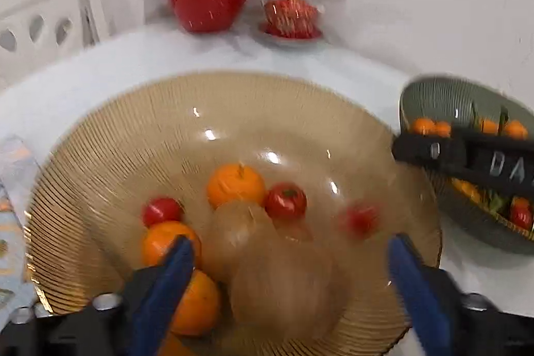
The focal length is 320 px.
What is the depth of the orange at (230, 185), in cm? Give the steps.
True span ≈ 4.4 cm
Edges: (206, 187), (264, 183)
Span in pixels = √((264 − 206)² + (187 − 183)²) = 58 px
Depth = focal length × true span ÷ span in pixels = 320 × 4.4 ÷ 58 = 24.3 cm
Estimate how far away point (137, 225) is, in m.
0.22
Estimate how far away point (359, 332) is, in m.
0.15
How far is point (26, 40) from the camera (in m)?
0.41
